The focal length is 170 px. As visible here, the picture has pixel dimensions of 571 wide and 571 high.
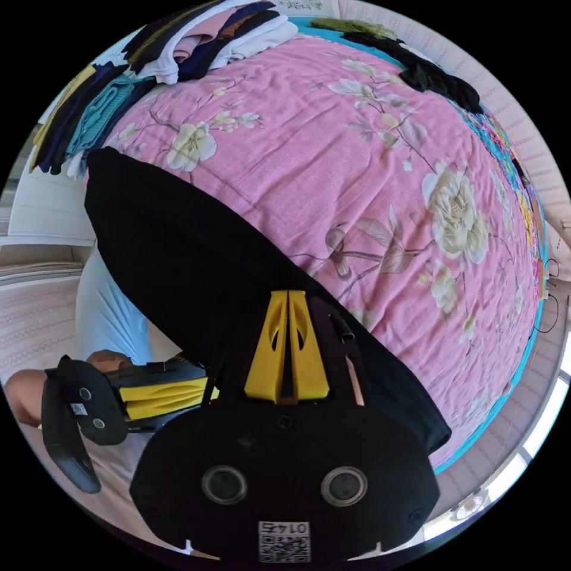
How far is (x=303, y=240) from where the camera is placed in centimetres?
15.9

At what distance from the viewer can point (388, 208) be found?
15.7 centimetres

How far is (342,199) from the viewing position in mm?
156

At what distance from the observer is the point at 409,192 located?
15.5 centimetres

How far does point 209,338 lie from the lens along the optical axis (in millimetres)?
159

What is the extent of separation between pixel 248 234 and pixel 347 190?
0.384 feet

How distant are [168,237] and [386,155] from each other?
0.938ft

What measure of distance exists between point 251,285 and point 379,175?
19.9 cm

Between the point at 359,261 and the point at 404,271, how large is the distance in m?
0.058

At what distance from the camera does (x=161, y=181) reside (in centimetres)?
14.2

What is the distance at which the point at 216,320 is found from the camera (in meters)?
0.158

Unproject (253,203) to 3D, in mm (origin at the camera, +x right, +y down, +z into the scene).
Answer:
(-34, -92, 158)

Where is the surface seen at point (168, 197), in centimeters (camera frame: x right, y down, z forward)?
(-13.5, -10.6, 14.4)

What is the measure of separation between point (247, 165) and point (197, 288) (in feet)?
0.472

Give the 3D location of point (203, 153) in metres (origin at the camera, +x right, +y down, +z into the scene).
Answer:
(-0.103, -0.169, 0.148)

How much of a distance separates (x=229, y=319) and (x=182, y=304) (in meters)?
0.055

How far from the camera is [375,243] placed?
0.158m

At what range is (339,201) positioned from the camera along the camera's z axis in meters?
0.156
